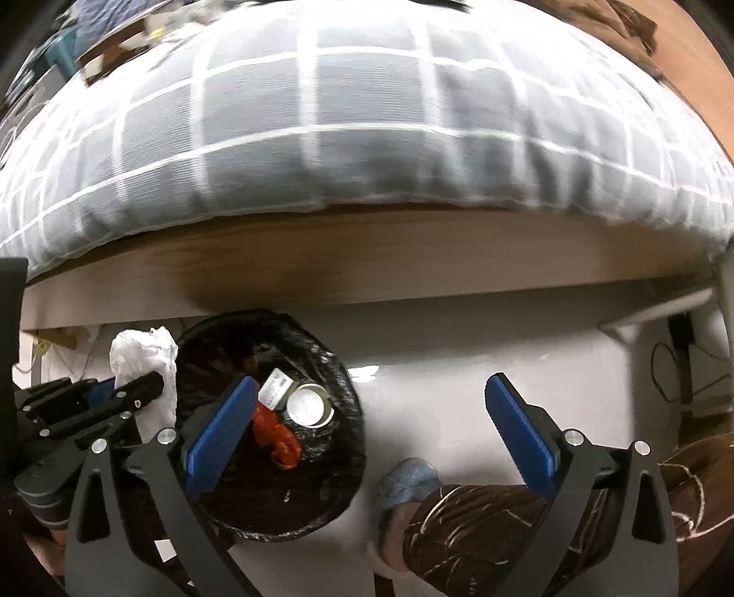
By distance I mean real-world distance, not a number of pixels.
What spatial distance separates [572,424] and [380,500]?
1.564ft

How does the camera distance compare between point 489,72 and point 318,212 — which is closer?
point 489,72

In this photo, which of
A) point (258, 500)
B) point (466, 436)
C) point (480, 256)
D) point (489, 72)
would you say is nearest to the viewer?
point (489, 72)

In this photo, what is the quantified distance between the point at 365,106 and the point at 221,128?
0.058 metres

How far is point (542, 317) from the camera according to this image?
23.27 inches

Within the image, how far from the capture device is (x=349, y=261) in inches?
8.62

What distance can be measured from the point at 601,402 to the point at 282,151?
826mm

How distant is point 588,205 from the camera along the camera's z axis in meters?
0.129

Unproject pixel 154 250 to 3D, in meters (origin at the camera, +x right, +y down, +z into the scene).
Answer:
(-0.158, -0.035, 0.157)

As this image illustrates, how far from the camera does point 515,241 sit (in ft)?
0.682

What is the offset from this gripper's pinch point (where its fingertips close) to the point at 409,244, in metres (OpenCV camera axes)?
(0.026, -0.076, 0.073)

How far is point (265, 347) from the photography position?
0.364 metres

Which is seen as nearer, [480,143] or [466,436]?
[480,143]

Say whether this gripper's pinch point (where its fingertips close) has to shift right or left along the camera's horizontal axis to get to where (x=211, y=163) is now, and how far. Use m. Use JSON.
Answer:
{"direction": "left", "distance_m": 0.068}

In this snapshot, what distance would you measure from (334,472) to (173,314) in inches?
11.09

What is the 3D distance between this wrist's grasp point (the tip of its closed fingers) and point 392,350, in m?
0.431

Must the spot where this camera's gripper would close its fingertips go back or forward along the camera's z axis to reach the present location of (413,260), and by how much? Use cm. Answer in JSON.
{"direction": "forward", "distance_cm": 9.8}

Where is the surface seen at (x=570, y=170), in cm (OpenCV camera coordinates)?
(10.3, -6.8, 11.0)

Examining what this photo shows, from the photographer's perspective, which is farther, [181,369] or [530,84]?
[181,369]

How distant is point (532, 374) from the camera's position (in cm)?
54.4

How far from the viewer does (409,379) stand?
0.535 metres

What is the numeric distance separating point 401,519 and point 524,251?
1.382 feet

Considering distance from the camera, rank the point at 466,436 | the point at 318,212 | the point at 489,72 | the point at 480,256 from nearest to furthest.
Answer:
the point at 489,72, the point at 318,212, the point at 480,256, the point at 466,436

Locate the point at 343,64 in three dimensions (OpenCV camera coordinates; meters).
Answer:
(-0.012, -0.093, 0.083)

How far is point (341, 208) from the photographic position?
0.515 ft

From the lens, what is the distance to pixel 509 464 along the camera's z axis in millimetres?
479

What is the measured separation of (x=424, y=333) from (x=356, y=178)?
0.486 meters
